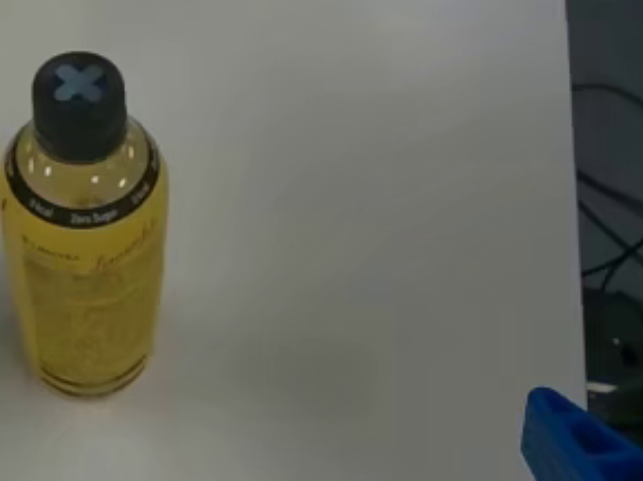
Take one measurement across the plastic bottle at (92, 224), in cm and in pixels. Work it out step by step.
Actual span ≈ 6.0 cm
Endpoints: (1, 224), (165, 224)
Span in the image = 165 − 1 = 164 px
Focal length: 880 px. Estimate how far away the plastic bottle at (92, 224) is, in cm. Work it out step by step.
Distance from the camera = focal length × actual span ÷ span in the image = 880 × 6.0 ÷ 164 = 32.2 cm
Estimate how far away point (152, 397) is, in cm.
43.4
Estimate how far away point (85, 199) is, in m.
0.296
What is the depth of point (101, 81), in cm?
27.9
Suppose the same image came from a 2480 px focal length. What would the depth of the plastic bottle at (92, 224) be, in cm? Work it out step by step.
Distance from the camera = focal length × actual span ÷ span in the image = 2480 × 6.0 ÷ 164 = 90.7 cm
